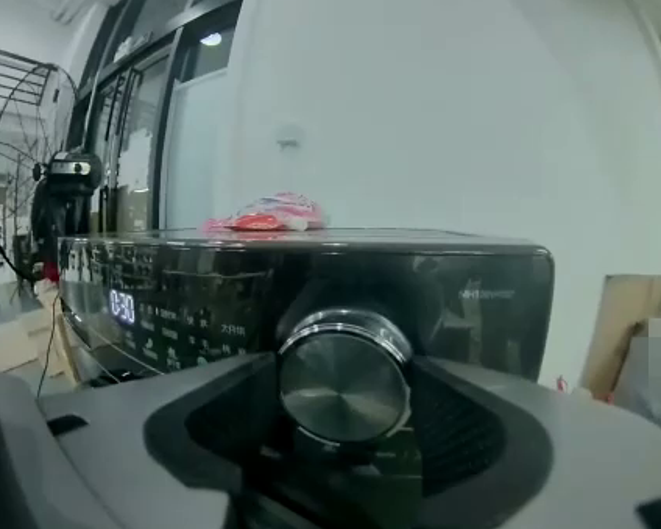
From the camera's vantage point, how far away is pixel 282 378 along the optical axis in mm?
92

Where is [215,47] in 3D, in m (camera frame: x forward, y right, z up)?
(1.348, -0.958, 1.705)

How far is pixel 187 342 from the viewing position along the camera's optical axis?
13.7 centimetres

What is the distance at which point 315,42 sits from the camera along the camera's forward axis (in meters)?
0.77

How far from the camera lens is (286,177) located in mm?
910

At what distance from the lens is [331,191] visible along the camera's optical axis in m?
0.86

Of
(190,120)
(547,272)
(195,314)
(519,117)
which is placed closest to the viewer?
(547,272)

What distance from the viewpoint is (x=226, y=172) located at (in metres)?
0.98

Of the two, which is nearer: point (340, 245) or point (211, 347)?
point (340, 245)

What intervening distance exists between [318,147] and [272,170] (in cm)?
22.2

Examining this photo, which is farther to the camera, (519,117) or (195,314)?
(519,117)

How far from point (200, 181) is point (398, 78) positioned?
1.39 metres

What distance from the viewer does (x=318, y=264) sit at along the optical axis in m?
0.10

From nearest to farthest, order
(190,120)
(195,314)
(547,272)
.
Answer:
1. (547,272)
2. (195,314)
3. (190,120)

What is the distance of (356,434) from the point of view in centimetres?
8.8

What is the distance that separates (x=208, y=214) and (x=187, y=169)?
405mm

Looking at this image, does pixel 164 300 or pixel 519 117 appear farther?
pixel 519 117

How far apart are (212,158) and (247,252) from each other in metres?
1.66

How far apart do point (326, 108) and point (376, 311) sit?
95.4 centimetres

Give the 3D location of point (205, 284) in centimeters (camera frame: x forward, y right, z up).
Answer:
(11.3, -6.4, -1.1)

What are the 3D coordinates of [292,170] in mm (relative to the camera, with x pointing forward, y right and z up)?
(898, -157, 375)

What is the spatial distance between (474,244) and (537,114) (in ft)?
3.23

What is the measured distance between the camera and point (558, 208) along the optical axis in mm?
612
